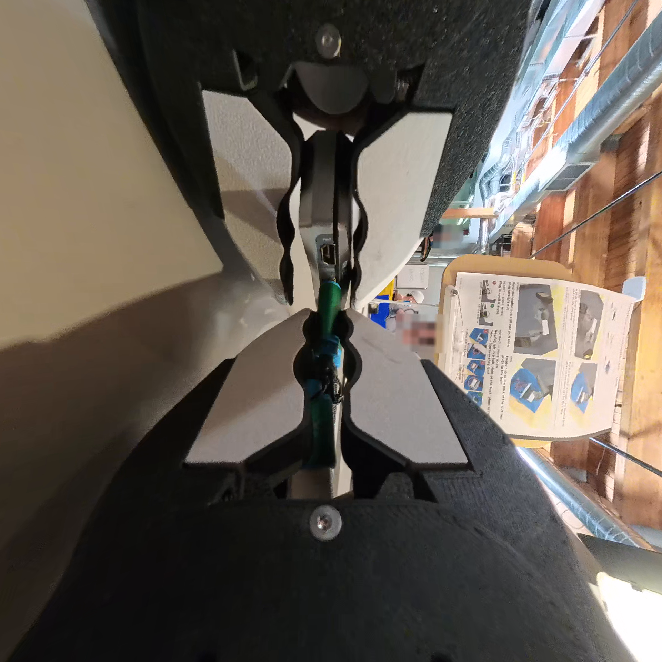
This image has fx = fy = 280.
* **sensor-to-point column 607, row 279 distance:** 3.665 metres
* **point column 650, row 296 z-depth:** 2.602 metres
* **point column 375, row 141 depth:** 0.084 metres
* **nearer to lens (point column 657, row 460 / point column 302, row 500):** point column 302, row 500
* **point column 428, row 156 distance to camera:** 0.087 metres
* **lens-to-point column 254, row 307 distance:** 0.162 metres
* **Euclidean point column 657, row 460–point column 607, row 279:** 2.265 metres
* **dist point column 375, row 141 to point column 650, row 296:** 3.909 metres
